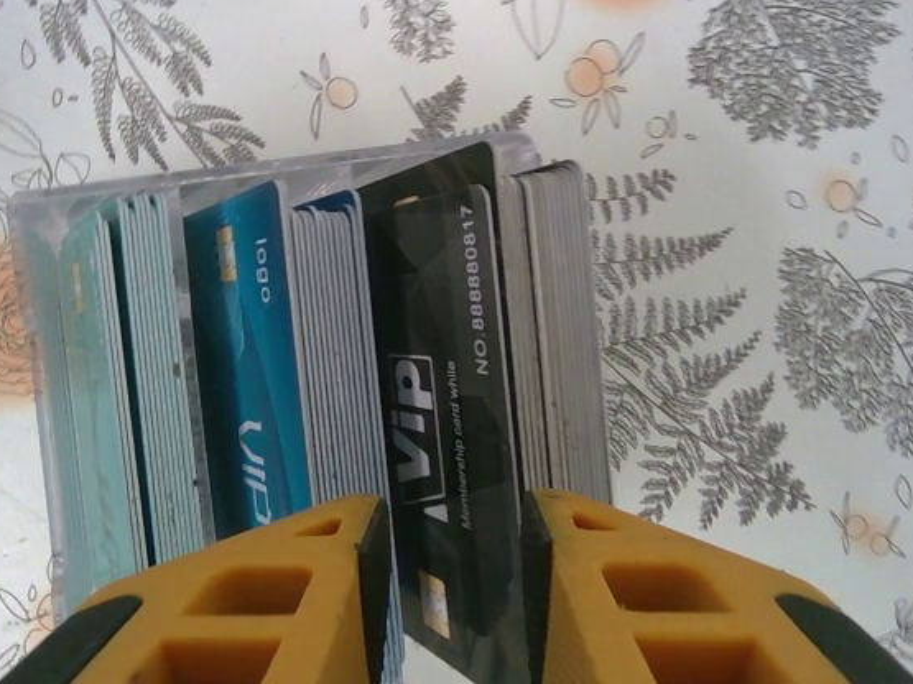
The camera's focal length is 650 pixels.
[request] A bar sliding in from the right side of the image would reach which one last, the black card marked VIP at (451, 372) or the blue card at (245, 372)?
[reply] The blue card
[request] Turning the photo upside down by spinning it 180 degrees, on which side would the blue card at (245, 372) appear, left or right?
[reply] Right
